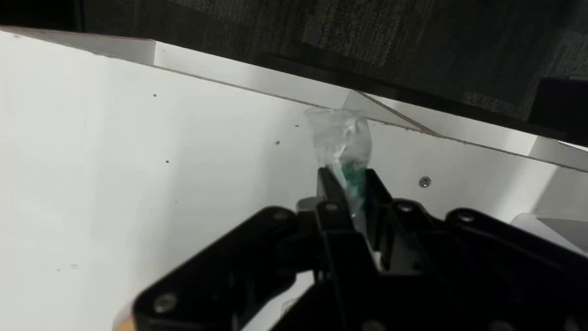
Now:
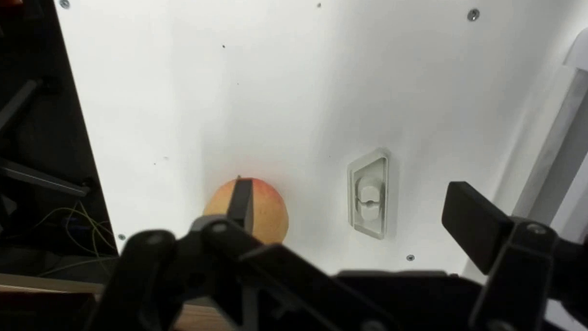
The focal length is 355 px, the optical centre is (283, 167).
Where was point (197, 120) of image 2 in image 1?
[121, 232]
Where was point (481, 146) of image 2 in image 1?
hidden
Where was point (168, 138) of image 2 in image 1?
[81, 245]
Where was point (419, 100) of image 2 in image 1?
hidden
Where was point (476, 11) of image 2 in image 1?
[427, 180]
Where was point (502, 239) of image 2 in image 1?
on the gripper
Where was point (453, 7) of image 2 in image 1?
[407, 172]
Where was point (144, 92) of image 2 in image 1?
[63, 191]
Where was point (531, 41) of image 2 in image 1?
hidden
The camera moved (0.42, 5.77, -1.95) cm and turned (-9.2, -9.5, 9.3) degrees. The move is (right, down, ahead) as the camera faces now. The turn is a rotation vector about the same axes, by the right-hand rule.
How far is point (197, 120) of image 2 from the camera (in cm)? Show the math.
Match in image 1: (121, 232)
Lens distortion: small
Without the rotation = (121, 232) rotated by (9.2, 9.5, -9.3) degrees = (197, 191)
Shift in y = 191 − 120 = 71 px
Pixels from centre = 191 − 167 = 24 px
Depth = (focal length × move down − pixels from centre × move ahead) ÷ shift = (355 × 5.77 − 24 × (-1.95)) ÷ 71 = (2048.35 − (-46.8)) ÷ 71 = 2095.15 ÷ 71 = 29.5 cm
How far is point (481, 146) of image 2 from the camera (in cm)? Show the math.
Match in image 1: hidden, so can't triangulate
Depth by eye ≈ 28.7 cm
